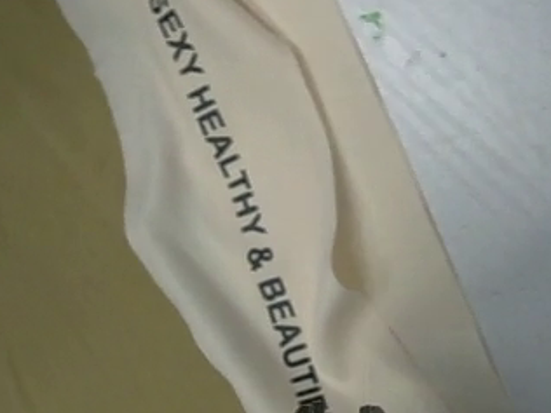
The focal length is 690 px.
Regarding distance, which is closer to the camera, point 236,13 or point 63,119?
point 236,13

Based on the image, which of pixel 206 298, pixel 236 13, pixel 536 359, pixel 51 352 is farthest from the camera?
pixel 51 352

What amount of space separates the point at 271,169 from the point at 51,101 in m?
0.087

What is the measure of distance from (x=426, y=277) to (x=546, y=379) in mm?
34

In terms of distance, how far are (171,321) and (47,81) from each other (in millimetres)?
83

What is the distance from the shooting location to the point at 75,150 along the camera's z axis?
8.72 inches

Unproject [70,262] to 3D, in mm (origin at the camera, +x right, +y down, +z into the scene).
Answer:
(-69, 19, 240)

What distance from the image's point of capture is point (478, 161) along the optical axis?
0.140 metres

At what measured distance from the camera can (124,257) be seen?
0.219m

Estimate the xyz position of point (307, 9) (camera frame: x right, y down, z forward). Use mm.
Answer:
(8, -44, 159)

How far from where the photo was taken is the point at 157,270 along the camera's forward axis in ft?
0.669

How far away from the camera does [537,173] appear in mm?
132

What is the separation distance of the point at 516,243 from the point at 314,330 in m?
0.059

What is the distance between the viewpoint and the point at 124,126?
0.205 meters

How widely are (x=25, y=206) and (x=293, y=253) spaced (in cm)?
11.8

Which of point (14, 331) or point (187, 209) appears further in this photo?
point (14, 331)

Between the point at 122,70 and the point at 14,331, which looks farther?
the point at 14,331

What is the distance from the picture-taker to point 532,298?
0.451 feet

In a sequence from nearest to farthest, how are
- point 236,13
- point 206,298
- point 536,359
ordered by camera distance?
point 536,359, point 236,13, point 206,298

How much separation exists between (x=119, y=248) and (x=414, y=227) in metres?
0.105

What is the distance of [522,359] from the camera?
14.1 centimetres

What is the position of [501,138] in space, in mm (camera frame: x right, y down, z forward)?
(45, -14, 136)

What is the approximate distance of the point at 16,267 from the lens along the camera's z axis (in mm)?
264
